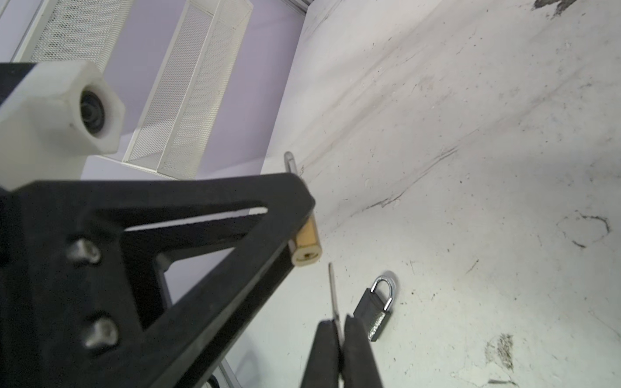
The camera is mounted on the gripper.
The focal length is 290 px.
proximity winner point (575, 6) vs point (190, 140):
point (575, 6)
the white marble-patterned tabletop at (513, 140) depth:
20.7cm
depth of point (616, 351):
14.3cm
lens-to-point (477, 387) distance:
19.4cm
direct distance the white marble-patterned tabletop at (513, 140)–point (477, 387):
16.3cm
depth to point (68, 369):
7.0cm
